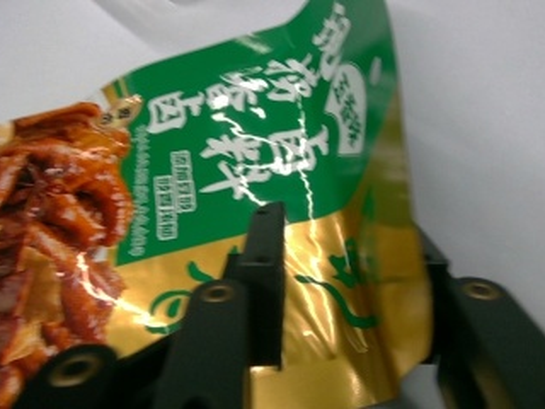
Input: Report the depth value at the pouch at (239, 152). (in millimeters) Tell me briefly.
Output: 143 mm, roughly.
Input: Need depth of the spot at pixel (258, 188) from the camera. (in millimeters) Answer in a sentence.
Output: Its depth is about 135 mm.
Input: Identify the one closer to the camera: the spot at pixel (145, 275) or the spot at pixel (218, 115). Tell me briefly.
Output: Going with the spot at pixel (145, 275).
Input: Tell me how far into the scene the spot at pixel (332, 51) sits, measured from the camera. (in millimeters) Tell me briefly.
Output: Maybe 144 mm.
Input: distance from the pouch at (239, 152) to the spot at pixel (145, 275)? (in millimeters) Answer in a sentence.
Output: That's roughly 56 mm.
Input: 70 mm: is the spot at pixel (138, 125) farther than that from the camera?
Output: yes
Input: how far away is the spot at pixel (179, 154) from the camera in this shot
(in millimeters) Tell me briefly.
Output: Somewhere near 149 mm.
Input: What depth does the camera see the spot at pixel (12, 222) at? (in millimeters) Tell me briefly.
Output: Estimated at 154 mm.
